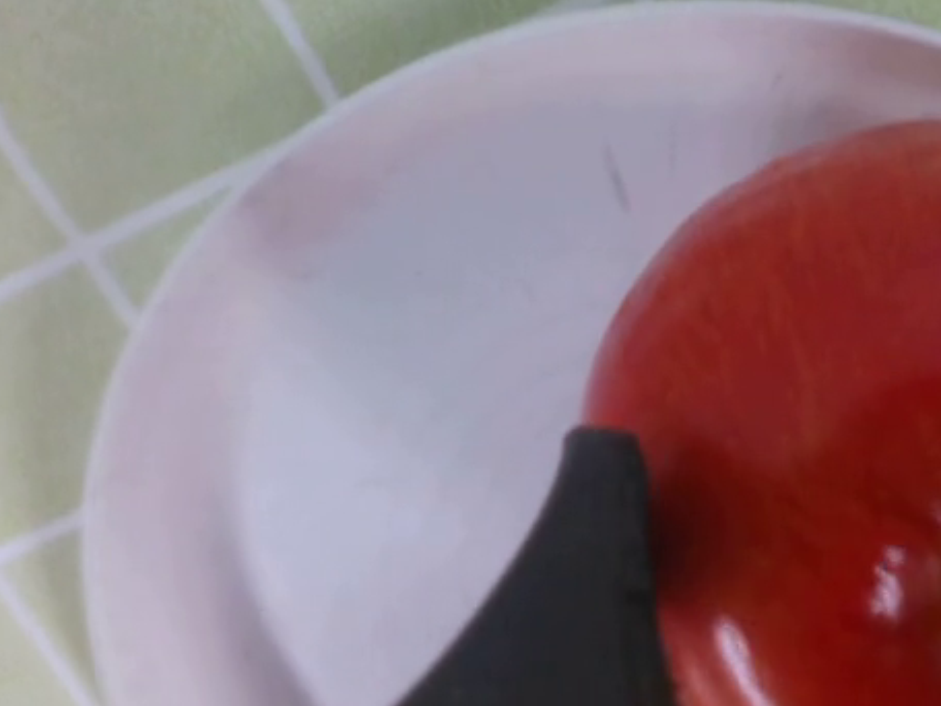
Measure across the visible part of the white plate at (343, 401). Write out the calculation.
True span ≈ 14.8 cm
Edges: (88, 587), (937, 38)
Apparent span = √((937 - 88)² + (587 - 38)²) = 1011 px
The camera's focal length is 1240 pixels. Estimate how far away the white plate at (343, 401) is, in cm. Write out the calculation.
Distance from the camera = focal length × true span / apparent span = 1240 × 14.8 / 1011 = 18.2 cm
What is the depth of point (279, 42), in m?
0.186
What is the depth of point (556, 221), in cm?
18.3
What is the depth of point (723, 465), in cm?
10.5
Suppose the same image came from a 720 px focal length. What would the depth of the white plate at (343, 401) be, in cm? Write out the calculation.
Distance from the camera = focal length × true span / apparent span = 720 × 14.8 / 1011 = 10.5 cm
